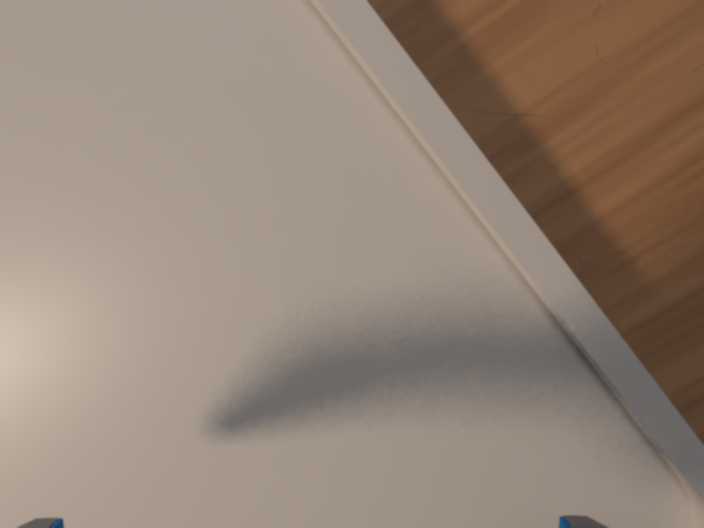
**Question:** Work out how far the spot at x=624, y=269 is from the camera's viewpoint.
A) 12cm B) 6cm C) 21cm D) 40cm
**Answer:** A) 12cm

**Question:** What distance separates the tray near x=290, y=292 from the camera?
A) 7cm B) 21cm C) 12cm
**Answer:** C) 12cm

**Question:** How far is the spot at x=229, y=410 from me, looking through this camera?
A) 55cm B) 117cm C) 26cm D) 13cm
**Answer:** D) 13cm

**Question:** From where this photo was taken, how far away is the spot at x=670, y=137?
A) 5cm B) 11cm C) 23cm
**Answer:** B) 11cm

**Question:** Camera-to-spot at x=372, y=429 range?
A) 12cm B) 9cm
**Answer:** A) 12cm

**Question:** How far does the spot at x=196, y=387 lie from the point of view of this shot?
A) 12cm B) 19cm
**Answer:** A) 12cm

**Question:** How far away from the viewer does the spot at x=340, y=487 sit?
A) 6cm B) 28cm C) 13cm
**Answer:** C) 13cm

